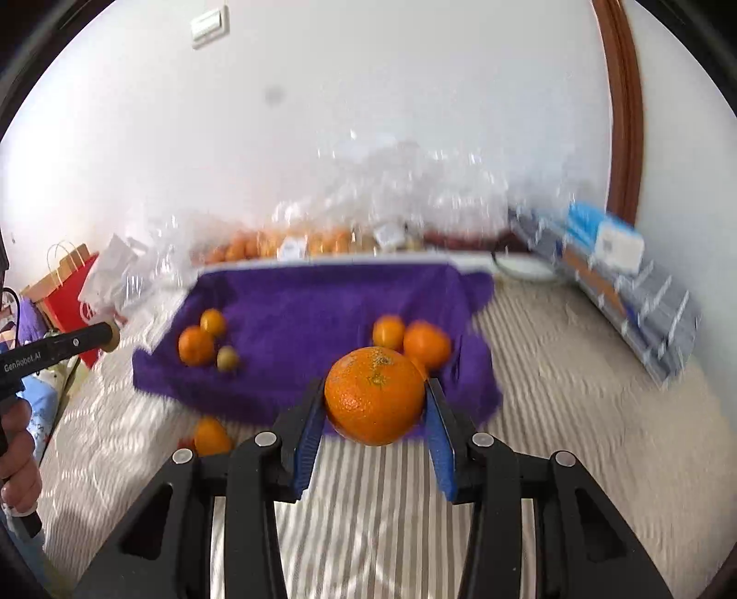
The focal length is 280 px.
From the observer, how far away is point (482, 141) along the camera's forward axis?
15.82 inches

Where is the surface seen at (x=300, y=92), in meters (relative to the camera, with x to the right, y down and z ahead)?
(-0.128, -0.385, 0.371)

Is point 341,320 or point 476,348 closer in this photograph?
point 476,348

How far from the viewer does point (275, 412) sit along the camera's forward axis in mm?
200

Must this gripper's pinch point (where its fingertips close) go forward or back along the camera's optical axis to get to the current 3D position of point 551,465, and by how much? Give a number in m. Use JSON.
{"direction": "back", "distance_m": 0.067}

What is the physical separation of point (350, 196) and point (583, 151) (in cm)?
47.0

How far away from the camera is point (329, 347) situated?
28.0 centimetres

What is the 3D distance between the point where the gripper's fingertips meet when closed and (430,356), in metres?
0.10

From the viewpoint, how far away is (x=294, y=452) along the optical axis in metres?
0.07

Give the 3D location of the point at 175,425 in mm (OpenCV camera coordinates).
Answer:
(-197, 111, 214)

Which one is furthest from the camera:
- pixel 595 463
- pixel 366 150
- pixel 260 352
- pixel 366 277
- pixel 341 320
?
pixel 366 150

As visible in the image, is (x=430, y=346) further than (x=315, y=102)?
No

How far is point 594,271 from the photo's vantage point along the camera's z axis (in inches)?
9.67

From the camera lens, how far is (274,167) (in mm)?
454

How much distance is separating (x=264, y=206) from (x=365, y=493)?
0.51 metres

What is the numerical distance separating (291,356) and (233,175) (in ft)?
1.36

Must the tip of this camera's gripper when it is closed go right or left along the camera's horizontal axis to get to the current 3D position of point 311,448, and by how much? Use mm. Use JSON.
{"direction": "left", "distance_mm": 22}

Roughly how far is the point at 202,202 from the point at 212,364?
1.363 feet

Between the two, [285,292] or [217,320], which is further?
[285,292]

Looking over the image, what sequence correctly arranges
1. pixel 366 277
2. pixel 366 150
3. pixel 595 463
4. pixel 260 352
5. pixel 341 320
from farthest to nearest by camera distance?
pixel 366 150 > pixel 366 277 > pixel 341 320 > pixel 260 352 > pixel 595 463

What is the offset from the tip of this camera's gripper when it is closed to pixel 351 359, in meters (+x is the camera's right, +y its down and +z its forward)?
(-0.010, -0.018, -0.015)

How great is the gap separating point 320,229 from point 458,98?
0.33m

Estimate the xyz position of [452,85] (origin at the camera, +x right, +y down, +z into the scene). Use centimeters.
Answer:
(13.1, -38.5, 34.9)

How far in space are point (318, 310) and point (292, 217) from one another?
0.23 metres

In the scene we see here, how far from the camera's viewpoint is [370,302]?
328mm

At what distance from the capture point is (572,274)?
0.909 feet

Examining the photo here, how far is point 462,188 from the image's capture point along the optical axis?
402 millimetres
